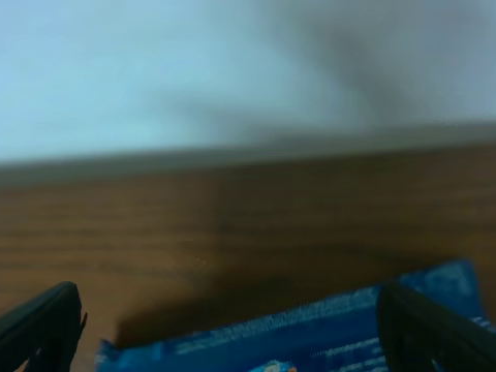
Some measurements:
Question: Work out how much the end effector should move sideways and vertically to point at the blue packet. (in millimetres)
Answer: 43 mm to the right, 59 mm down.

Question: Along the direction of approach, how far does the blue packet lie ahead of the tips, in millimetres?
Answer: Approximately 41 mm.

